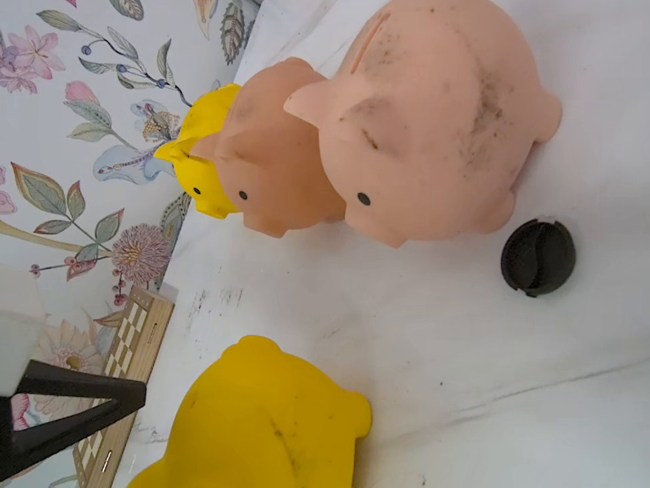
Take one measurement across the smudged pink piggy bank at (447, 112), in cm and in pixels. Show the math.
Physical span ≈ 10.3 cm
Opposite edges: (328, 178), (535, 65)
Span in the image = √((535 − 328)² + (178 − 65)²) = 236 px
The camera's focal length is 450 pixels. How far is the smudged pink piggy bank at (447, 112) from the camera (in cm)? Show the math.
Distance from the camera = focal length × physical span ÷ span in the image = 450 × 10.3 ÷ 236 = 19.6 cm
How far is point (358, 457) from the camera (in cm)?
27.1
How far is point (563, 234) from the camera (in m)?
0.206
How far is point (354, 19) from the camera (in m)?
0.447
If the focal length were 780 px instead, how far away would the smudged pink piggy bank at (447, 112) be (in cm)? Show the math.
Distance from the camera = focal length × physical span ÷ span in the image = 780 × 10.3 ÷ 236 = 34.0 cm
